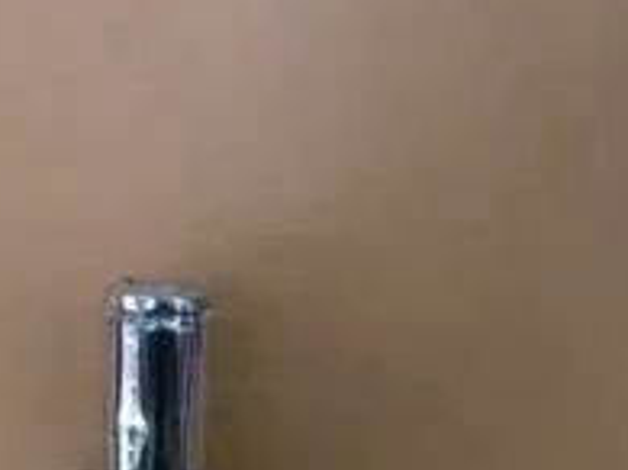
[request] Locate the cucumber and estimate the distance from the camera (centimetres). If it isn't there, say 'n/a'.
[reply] n/a
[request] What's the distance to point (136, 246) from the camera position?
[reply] 10.9 centimeters
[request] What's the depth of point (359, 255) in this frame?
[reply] 10.8 centimeters
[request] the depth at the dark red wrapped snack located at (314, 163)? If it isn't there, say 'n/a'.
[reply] n/a
